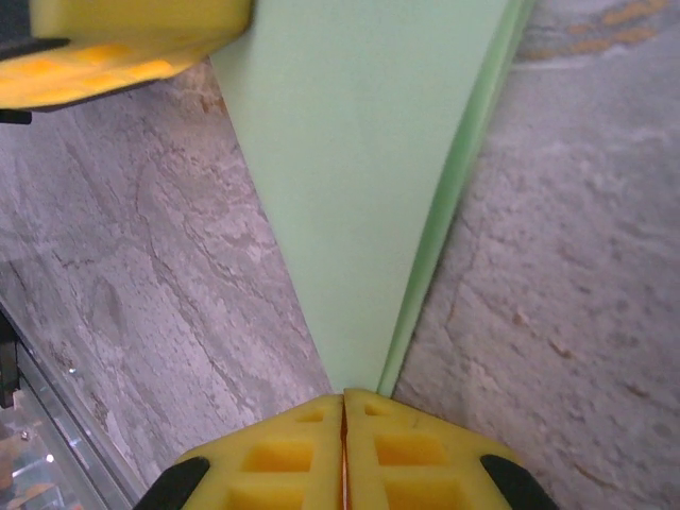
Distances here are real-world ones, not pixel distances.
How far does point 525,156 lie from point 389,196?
2.4 centimetres

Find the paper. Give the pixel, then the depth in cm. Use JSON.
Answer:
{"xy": [361, 181], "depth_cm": 8.0}

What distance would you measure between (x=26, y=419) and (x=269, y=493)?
334mm

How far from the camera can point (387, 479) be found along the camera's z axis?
0.192 ft

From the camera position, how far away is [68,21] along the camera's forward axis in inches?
2.60

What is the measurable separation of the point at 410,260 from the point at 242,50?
0.061m

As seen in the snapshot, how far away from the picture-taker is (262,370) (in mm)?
114

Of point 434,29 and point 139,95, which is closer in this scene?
point 434,29

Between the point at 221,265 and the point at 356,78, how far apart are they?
0.065 metres

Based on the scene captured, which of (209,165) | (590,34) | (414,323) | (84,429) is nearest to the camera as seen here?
(590,34)

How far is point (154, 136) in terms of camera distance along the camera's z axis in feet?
0.414

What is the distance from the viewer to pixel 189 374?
0.139 meters

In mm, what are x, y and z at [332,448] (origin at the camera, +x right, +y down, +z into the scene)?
(-2, 31, 67)

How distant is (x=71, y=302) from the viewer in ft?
0.651

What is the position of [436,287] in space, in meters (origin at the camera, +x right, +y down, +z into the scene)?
(0.018, 0.006, 0.077)

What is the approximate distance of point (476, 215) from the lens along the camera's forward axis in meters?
0.070

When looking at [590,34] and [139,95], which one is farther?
[139,95]

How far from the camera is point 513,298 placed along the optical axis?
0.224 ft
